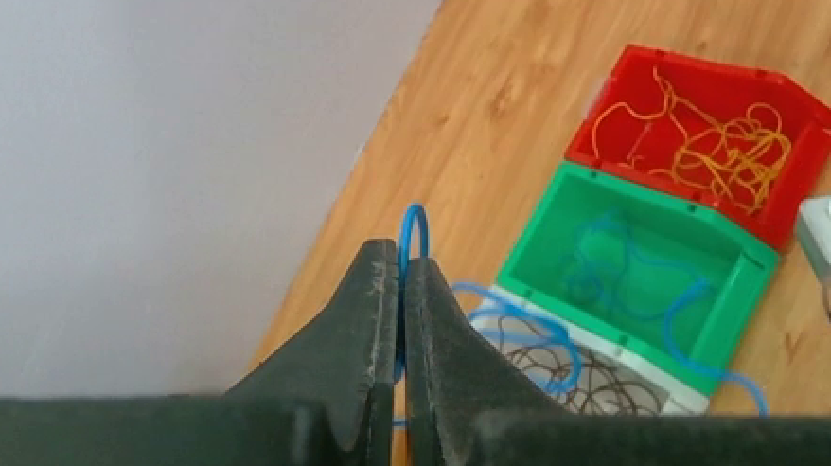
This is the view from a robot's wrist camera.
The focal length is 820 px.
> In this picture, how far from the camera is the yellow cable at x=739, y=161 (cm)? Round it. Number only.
68
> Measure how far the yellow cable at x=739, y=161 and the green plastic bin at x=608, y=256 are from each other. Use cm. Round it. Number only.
14
